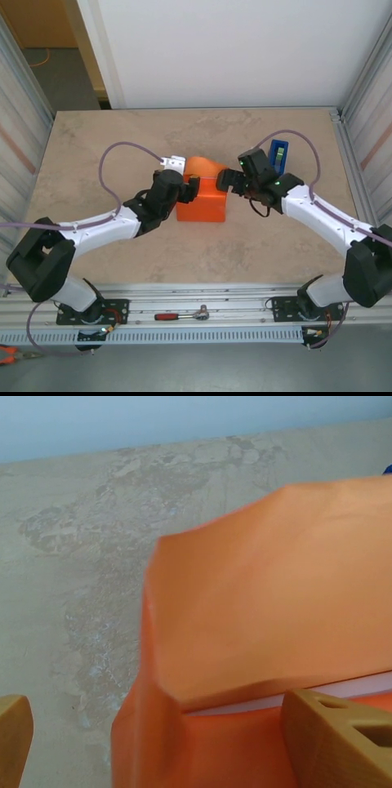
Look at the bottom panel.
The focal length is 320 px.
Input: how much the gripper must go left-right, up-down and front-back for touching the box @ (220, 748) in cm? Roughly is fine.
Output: right: 2 centimeters, down: 1 centimeter, back: 1 centimeter
